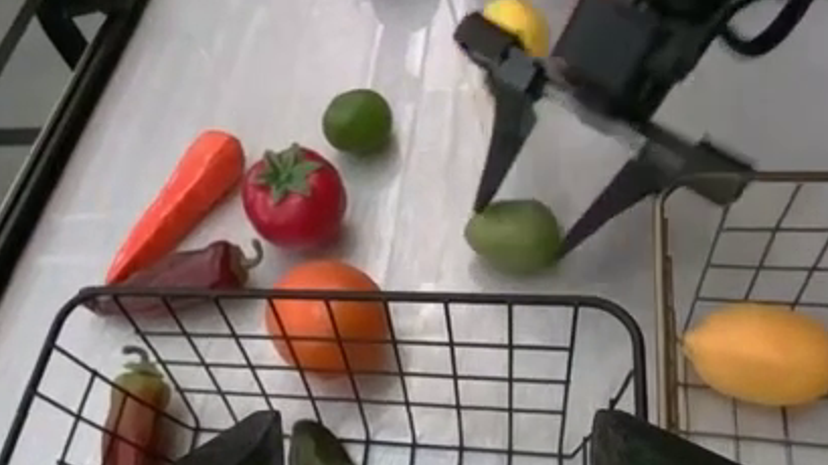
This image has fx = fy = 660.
For someone facing the lens head-on, which arm, left or right, would have to reach across their body to touch the carrot?
left
If someone wants the gripper to touch the carrot, which way, right or left, should they move it in the camera's view?
left
From the camera's view, to sweep the red tomato at [296, 201] away from the gripper, do you sweep to the left?
yes
